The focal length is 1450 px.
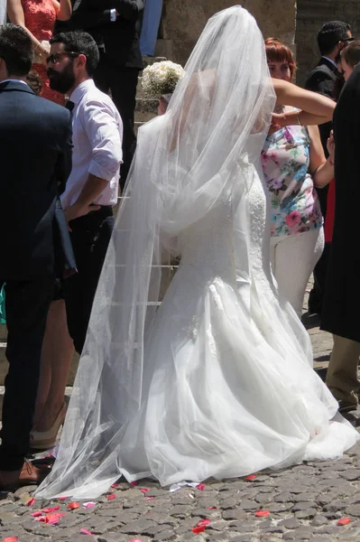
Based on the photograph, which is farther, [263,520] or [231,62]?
[231,62]

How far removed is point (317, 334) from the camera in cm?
1047

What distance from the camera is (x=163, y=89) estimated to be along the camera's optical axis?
7.29m

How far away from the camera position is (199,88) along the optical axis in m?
6.83

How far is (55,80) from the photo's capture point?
7479 millimetres

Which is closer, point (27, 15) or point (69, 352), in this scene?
point (69, 352)

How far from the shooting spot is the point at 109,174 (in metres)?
7.12

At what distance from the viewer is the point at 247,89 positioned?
6.91m

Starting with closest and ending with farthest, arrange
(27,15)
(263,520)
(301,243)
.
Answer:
(263,520) < (301,243) < (27,15)

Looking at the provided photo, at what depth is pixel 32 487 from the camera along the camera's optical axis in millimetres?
6586

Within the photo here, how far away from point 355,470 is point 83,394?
4.20ft

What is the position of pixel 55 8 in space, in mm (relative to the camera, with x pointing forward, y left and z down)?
(11102, 953, -2007)

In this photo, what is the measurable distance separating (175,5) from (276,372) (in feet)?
24.7

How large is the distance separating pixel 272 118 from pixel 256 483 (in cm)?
218

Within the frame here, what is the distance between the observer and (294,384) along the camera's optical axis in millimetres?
6860

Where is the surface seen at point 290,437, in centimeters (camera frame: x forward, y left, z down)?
(669, -51, 77)

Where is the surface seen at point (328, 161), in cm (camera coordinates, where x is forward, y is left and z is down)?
(818, -84, -62)

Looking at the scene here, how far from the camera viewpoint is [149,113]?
12.5 m

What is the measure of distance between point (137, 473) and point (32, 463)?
2.38ft

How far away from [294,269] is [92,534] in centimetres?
280

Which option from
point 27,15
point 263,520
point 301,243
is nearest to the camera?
point 263,520

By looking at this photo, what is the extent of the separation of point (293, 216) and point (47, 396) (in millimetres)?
1719
